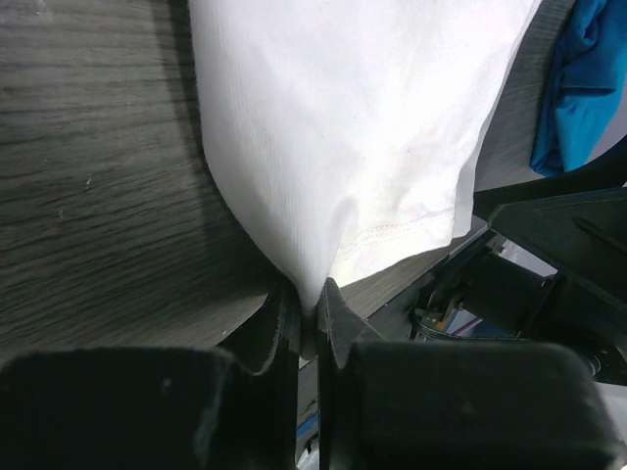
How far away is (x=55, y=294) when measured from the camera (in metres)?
0.085

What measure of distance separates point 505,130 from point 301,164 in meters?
0.232

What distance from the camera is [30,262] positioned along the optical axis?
0.258ft

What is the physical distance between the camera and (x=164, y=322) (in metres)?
0.114

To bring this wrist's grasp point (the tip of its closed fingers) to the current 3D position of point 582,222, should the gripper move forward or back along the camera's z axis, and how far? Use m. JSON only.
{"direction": "forward", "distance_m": 0.033}

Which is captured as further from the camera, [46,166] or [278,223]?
[278,223]

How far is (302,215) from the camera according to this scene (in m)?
0.127

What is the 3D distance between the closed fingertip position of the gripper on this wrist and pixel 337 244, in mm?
20

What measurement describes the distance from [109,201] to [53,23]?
35mm

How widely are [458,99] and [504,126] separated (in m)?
0.124

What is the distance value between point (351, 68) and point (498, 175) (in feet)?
0.844

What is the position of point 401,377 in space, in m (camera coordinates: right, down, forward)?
(0.007, 0.012, 0.033)

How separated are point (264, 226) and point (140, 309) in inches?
1.67

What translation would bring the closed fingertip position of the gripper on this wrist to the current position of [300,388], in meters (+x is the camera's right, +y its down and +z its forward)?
(-0.004, 0.064, 0.060)

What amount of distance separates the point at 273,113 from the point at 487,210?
206 millimetres

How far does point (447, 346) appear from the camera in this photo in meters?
0.035

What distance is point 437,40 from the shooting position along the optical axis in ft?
0.495

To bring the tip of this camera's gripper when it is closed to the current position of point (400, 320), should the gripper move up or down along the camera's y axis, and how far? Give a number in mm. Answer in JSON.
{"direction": "down", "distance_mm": 47}

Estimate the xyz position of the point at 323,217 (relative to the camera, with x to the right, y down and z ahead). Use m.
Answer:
(0.003, -0.007, 0.139)

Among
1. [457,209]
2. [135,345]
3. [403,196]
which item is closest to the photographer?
[135,345]

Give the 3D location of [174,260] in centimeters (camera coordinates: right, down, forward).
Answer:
(-3.9, 0.7, 10.7)

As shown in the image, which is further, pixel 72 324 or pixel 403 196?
pixel 403 196

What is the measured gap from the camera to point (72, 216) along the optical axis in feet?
0.265

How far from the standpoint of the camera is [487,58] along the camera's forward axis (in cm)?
18.9

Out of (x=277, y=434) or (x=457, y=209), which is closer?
(x=277, y=434)

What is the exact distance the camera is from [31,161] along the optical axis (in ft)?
0.232

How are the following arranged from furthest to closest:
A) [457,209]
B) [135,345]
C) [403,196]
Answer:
[457,209] → [403,196] → [135,345]
